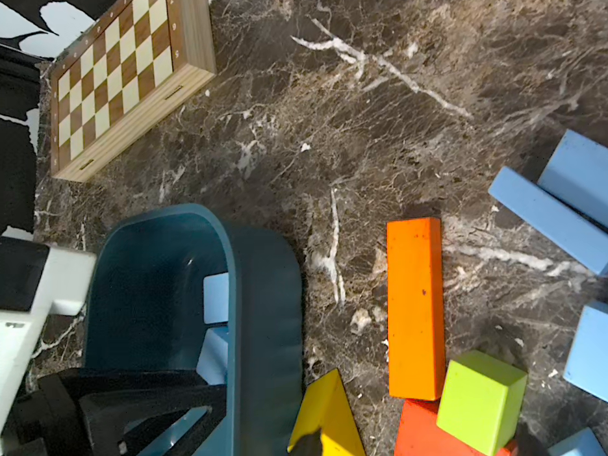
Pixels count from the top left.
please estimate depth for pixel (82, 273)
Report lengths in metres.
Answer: Roughly 0.263 m.
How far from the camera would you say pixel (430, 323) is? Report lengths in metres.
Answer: That's 0.224 m.
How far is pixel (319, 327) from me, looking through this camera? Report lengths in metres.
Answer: 0.299 m or so.
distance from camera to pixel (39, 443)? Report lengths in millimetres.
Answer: Roughly 229 mm.
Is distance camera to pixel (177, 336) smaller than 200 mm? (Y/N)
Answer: N.
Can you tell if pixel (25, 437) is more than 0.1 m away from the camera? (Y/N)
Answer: Y.
